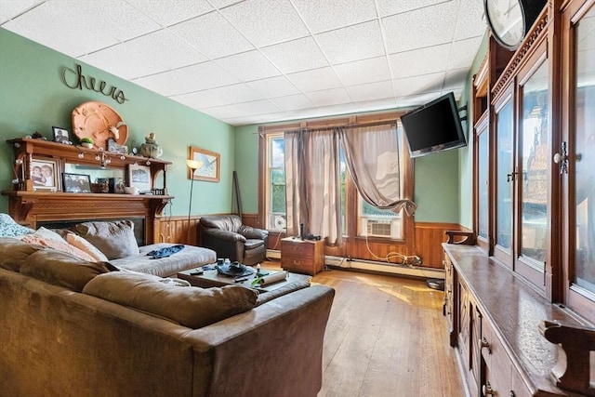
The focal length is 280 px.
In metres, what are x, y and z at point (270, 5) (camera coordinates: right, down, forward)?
(-0.21, -1.50, 2.15)

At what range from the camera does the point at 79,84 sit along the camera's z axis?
123 inches

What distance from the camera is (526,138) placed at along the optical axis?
151 cm

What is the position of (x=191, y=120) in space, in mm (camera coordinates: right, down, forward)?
(-1777, -1304, 4641)

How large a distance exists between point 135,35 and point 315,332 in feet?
9.72

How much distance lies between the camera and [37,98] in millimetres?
2818

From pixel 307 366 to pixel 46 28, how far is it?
3.50m

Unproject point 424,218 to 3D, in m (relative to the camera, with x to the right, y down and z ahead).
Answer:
(1.97, 0.30, 4.32)

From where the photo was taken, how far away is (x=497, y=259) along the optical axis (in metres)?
1.92

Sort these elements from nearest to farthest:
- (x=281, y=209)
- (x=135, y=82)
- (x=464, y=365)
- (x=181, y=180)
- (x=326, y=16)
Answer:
(x=464, y=365)
(x=326, y=16)
(x=135, y=82)
(x=181, y=180)
(x=281, y=209)

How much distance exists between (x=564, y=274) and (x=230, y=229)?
449 cm

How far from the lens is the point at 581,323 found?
0.90 m

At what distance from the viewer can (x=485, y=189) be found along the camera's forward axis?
2334 millimetres

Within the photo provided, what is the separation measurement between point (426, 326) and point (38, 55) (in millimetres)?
4671

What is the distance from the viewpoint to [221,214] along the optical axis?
211 inches

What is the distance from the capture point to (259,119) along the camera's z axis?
5.22m

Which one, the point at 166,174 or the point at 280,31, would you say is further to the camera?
the point at 166,174

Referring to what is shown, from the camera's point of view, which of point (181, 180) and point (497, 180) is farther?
point (181, 180)

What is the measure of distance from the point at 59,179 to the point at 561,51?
400cm

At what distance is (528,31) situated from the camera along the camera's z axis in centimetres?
139

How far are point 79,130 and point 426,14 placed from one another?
3616 mm

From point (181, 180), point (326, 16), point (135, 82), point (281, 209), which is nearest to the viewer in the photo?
point (326, 16)

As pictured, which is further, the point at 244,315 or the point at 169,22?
the point at 169,22
